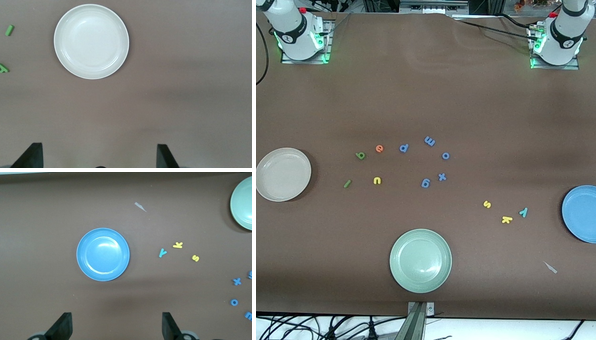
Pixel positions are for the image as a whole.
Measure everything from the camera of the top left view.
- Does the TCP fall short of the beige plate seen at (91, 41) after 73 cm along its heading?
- no
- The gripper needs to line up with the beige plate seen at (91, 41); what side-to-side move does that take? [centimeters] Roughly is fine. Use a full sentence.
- The left/right displacement of the beige plate seen at (91, 41) relative to the tool tip is 5 cm left.
